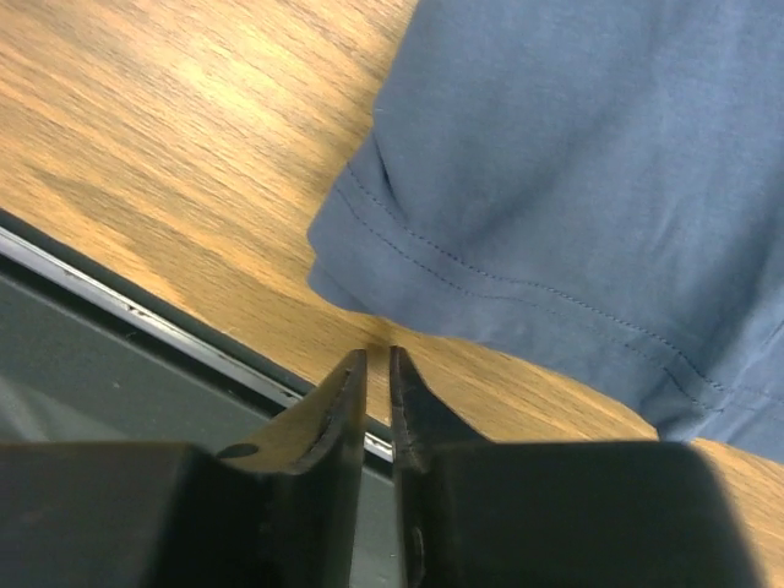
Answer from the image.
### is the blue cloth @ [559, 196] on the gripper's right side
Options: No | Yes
Yes

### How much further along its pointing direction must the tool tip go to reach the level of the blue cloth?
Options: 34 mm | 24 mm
24 mm

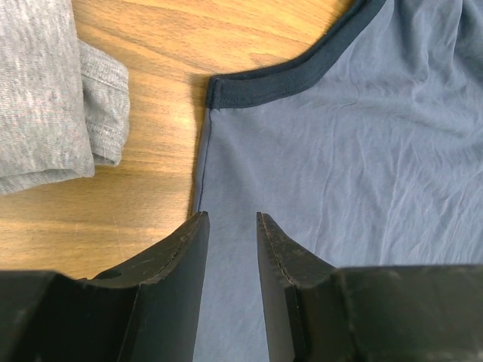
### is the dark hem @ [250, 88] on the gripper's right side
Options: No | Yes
Yes

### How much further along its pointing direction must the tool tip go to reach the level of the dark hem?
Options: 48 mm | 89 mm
89 mm

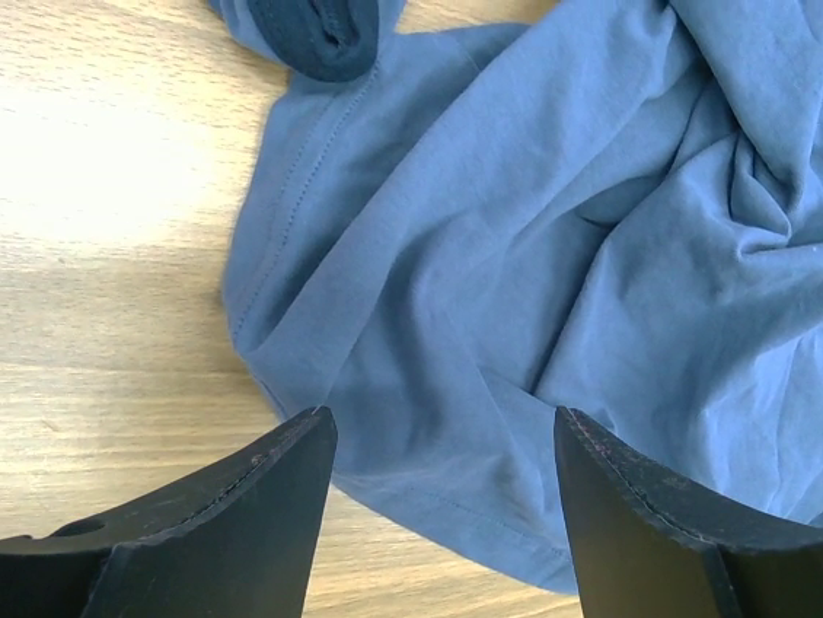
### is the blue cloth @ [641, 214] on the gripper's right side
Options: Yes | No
Yes

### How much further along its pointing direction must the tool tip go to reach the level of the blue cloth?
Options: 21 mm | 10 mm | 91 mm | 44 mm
91 mm

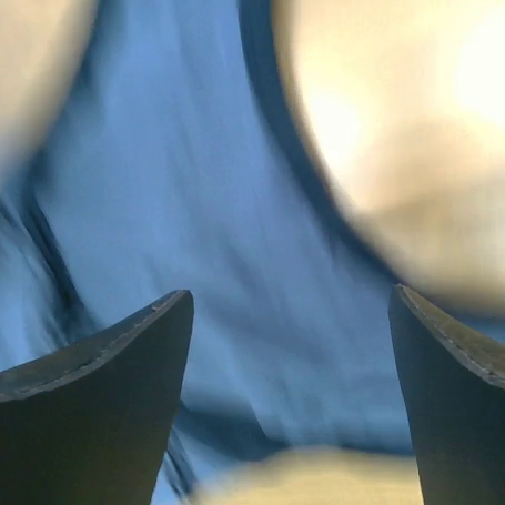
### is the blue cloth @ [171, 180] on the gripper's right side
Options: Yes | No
No

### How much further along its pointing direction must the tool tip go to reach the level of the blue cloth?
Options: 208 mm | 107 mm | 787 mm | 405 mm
107 mm

